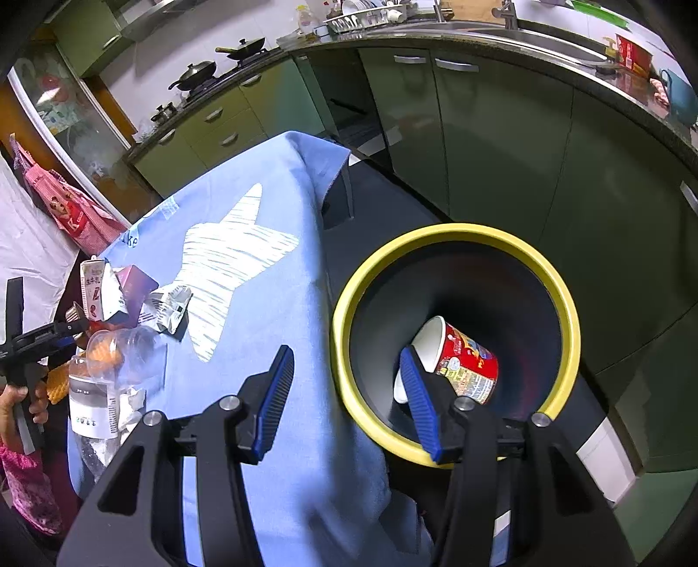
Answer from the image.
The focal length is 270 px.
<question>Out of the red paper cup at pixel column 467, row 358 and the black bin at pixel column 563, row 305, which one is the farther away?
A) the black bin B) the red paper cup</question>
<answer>B) the red paper cup</answer>
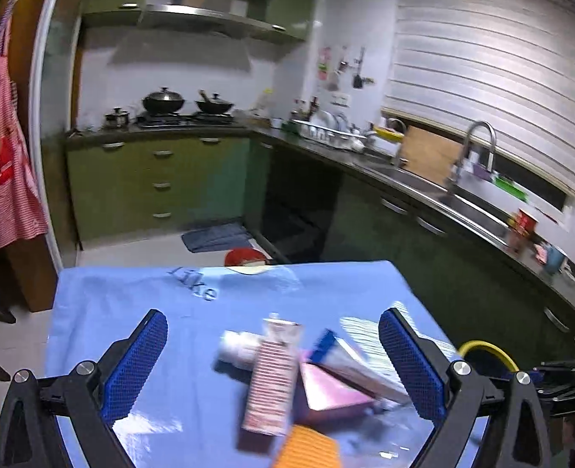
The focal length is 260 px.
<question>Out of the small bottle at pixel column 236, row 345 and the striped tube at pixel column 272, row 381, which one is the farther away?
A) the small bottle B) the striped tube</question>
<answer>A) the small bottle</answer>
